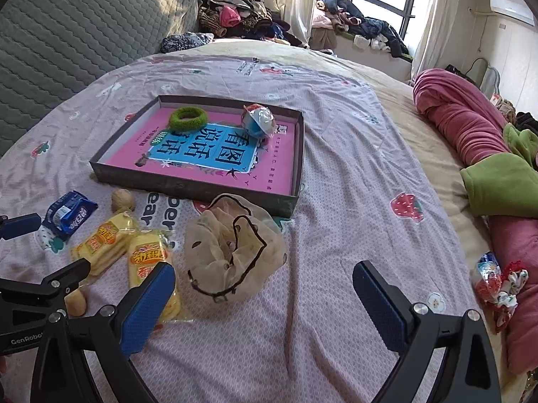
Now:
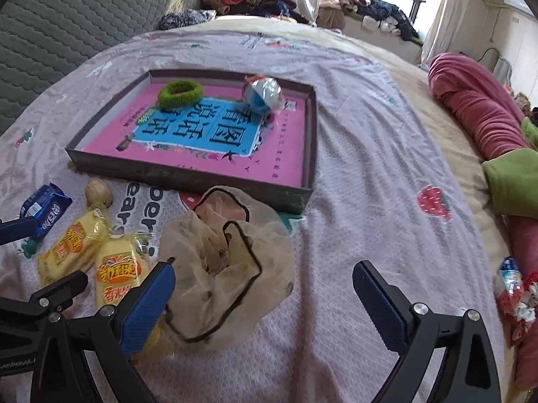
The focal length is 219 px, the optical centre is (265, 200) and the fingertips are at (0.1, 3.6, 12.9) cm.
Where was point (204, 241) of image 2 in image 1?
[219, 231]
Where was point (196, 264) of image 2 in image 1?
[215, 246]
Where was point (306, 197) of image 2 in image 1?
[293, 203]
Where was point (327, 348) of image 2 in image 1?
[312, 316]
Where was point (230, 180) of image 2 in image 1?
[234, 190]
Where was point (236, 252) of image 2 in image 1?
[243, 238]
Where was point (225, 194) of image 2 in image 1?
[231, 200]
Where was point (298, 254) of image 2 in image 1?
[287, 246]
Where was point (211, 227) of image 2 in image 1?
[222, 223]
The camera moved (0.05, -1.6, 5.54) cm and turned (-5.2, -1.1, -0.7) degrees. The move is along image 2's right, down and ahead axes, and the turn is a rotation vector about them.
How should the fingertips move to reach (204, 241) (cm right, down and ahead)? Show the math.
In image 1: (219, 231)
Lens distortion: small
Corrected for the turn = (219, 231) rotated by (5.2, 1.1, 0.7) degrees = (223, 210)
Shift in y = 210 − 241 = -31 px
Pixels from centre = 210 − 200 = 10 px
Depth = (focal length × move down − pixels from centre × move ahead) ÷ shift = (219 × (-1.6) − 10 × 5.54) ÷ (-31) = (-350.4 − 55.4) ÷ (-31) = -405.8 ÷ (-31) = 13.1 cm
Right of the camera ≈ -3.8 cm
Down from the camera ≈ 2.5 cm
From the fingertips = (right, down, depth) − fingertips = (-3.8, 2.5, 13.1) − (0.1, 3.6, 12.9) = (-3.9, -1.1, 0.2) cm
If I closed now, would that point be between the fingertips? maybe
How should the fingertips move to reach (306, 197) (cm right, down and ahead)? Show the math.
In image 1: (293, 203)
Lens distortion: small
Corrected for the turn = (293, 203) rotated by (5.2, 1.1, 0.7) degrees = (297, 183)
Shift in y = 183 − 197 = -14 px
Pixels from centre = 183 − 200 = -17 px
Depth = (focal length × move down − pixels from centre × move ahead) ÷ shift = (219 × (-1.6) − (-17) × 5.54) ÷ (-14) = (-350.4 − (-94.18)) ÷ (-14) = -256.22 ÷ (-14) = 18.3 cm
Right of the camera = (x − centre x) × depth ÷ focal length = (306 − 265) × 18.3 ÷ 219 = 3.4 cm
Down from the camera = (y − centre y) × depth ÷ focal length = (197 − 200) × 18.3 ÷ 219 = -0.3 cm
From the fingertips = (right, down, depth) − fingertips = (3.4, -0.3, 18.3) − (0.1, 3.6, 12.9) = (3.3, -3.9, 5.4) cm
If I closed now, would that point be between the fingertips? no
